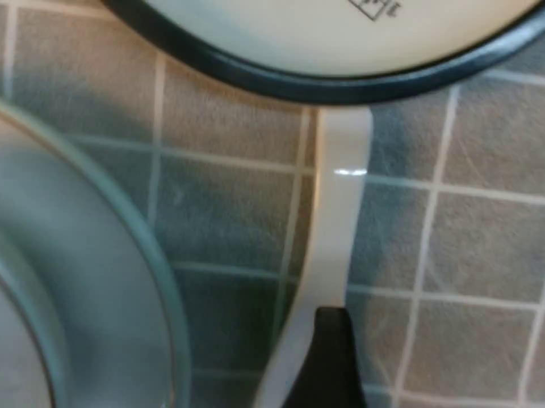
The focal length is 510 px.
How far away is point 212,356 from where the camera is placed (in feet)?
0.62

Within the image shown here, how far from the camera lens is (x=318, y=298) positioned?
17.2cm

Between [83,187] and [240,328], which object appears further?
[240,328]

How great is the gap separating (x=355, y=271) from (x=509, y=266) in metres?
0.06

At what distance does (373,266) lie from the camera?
18.3 centimetres

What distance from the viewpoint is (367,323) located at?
187 mm

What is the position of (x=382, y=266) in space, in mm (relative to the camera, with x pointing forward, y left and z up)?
(183, -40, -22)

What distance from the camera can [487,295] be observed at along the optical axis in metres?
0.19

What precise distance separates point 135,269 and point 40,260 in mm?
32

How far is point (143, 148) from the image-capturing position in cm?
17.3

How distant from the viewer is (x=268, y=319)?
186 mm

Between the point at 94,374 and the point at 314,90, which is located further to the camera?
the point at 94,374

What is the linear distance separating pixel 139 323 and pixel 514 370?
13.9 centimetres

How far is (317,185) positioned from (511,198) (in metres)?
0.07

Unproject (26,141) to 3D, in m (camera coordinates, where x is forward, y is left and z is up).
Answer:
(0.156, 0.073, 0.019)

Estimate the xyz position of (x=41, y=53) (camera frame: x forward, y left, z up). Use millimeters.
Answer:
(167, 73, 48)

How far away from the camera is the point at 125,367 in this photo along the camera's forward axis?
0.571 ft

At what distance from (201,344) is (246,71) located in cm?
9.9

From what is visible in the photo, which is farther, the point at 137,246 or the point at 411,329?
the point at 411,329

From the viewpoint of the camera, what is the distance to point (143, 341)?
0.17 meters

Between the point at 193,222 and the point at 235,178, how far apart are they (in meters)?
0.02
